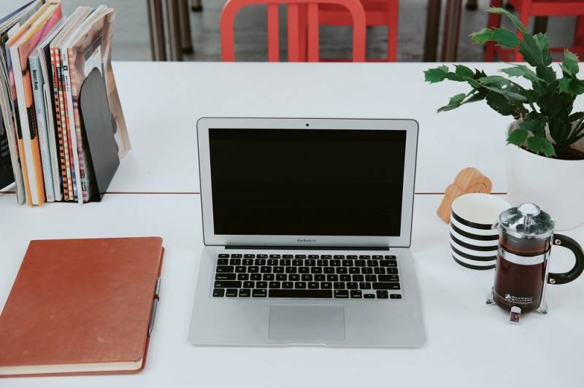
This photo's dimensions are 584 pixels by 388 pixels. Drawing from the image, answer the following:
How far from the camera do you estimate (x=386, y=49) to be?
161 inches

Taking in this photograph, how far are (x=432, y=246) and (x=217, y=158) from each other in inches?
15.6

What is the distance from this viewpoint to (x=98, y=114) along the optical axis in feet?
4.16

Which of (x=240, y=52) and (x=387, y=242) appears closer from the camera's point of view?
(x=387, y=242)

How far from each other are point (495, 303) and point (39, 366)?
643mm

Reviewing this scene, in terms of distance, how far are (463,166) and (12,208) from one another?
2.93 ft

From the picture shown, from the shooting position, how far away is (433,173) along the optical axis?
4.39 ft

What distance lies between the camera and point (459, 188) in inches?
45.9

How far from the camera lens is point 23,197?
1239mm

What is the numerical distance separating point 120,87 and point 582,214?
115cm

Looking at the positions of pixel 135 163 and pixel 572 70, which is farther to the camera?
pixel 135 163

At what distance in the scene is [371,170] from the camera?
1053mm

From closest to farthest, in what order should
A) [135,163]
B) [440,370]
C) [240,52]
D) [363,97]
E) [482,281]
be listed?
[440,370] → [482,281] → [135,163] → [363,97] → [240,52]

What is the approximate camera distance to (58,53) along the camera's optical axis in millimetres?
1135

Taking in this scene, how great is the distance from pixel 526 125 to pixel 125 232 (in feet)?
2.28

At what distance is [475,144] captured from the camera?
1438 mm

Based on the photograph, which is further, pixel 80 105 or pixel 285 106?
pixel 285 106

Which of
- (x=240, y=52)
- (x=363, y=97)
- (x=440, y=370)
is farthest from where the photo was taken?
(x=240, y=52)

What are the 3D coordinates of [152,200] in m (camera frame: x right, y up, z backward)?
(-0.27, -0.01, -1.26)

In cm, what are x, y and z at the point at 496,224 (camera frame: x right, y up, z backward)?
(28, -4, -92)

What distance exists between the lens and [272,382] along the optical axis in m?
0.85

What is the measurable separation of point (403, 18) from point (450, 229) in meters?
3.86

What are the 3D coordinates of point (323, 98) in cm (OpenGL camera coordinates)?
(8, 24, -163)
